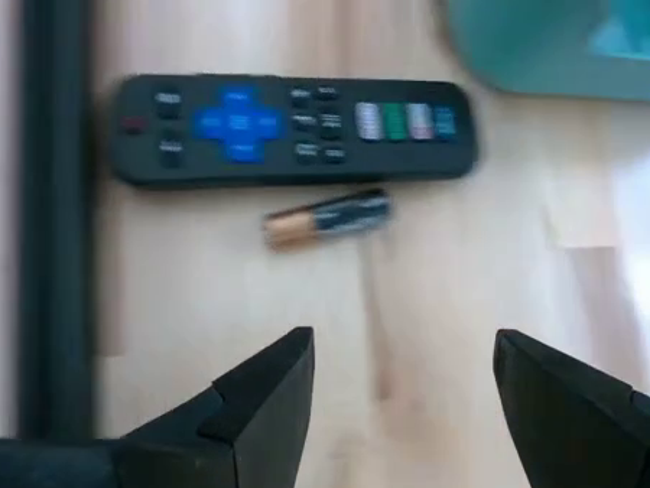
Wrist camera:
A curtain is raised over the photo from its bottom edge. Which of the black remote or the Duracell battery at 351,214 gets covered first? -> The Duracell battery
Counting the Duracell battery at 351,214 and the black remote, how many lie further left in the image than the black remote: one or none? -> None
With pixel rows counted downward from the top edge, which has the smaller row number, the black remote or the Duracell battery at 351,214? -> The black remote
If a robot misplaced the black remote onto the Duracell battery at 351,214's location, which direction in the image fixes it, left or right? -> Left
